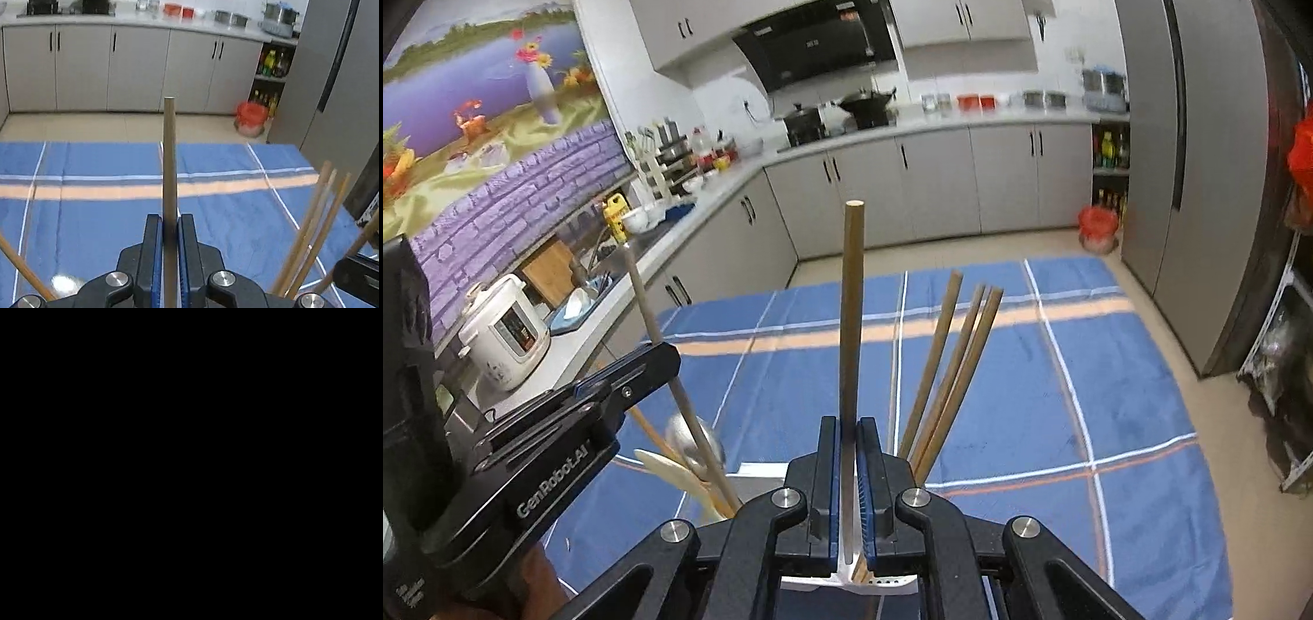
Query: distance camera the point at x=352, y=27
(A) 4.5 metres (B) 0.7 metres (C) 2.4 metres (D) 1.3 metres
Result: D
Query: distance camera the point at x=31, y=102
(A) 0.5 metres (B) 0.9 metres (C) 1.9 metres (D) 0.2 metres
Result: C
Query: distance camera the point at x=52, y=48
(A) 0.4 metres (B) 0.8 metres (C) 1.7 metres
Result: C
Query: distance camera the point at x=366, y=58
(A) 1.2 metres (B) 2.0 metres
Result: A
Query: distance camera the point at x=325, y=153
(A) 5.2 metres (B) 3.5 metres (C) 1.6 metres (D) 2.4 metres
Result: C
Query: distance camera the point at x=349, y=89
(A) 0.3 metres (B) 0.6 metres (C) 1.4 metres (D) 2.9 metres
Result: C
